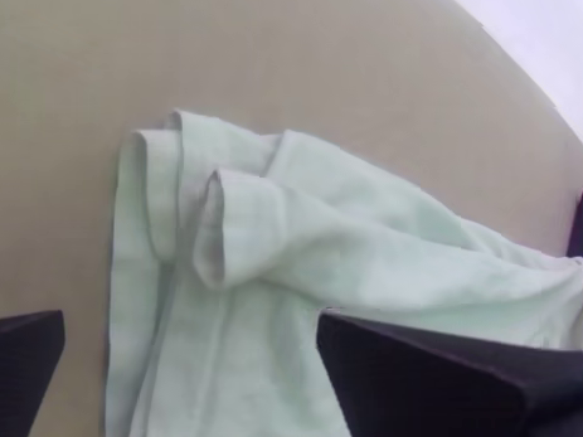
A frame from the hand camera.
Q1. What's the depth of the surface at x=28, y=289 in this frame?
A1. 14 centimeters

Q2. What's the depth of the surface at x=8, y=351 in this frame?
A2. 7 centimeters

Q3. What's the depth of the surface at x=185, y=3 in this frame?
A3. 19 centimeters

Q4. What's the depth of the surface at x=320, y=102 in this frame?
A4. 24 centimeters

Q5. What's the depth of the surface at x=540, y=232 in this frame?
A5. 47 centimeters

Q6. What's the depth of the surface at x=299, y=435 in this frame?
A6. 21 centimeters

